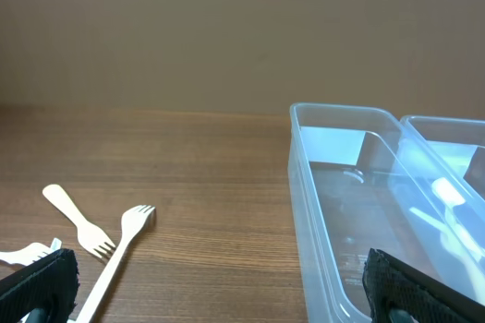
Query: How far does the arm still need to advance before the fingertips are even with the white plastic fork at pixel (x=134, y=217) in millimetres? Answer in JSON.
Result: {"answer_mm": 199}
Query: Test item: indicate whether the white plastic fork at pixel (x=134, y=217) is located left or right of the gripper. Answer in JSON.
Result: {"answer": "left"}
